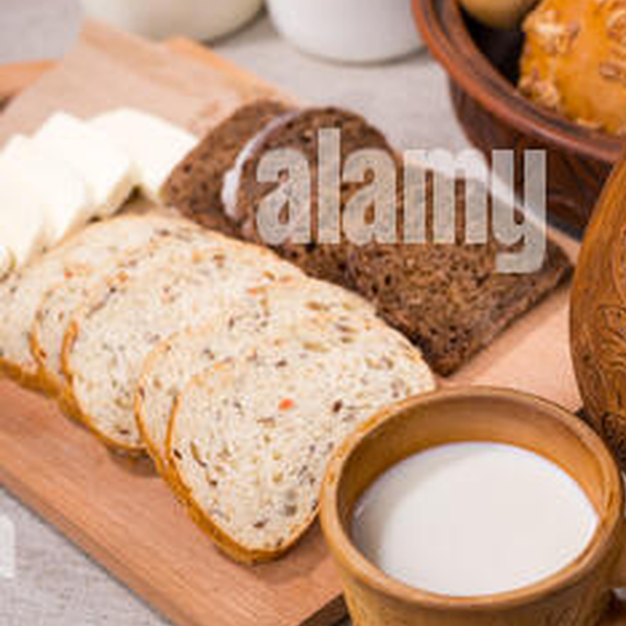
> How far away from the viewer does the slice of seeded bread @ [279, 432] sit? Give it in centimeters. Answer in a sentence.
The estimated depth of the slice of seeded bread @ [279, 432] from the camera is 82.1 cm.
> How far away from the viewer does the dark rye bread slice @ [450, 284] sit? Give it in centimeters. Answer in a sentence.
The estimated depth of the dark rye bread slice @ [450, 284] from the camera is 91.3 cm.
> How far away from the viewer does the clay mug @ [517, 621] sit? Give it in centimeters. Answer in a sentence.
The estimated depth of the clay mug @ [517, 621] from the camera is 72.4 cm.
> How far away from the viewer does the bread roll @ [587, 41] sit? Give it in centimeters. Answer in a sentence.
The estimated depth of the bread roll @ [587, 41] from the camera is 91.6 cm.
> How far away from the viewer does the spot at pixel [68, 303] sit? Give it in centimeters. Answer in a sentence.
The estimated depth of the spot at pixel [68, 303] from the camera is 89.6 cm.
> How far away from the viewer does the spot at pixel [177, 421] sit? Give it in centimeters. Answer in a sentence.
The estimated depth of the spot at pixel [177, 421] from the camera is 82.9 cm.
